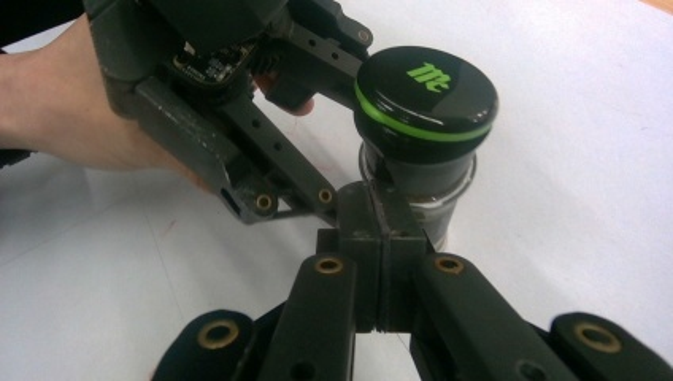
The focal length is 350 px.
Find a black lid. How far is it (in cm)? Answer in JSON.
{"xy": [426, 94], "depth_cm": 9.4}
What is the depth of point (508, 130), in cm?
21.8
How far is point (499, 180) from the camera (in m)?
0.202
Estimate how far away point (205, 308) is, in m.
0.186
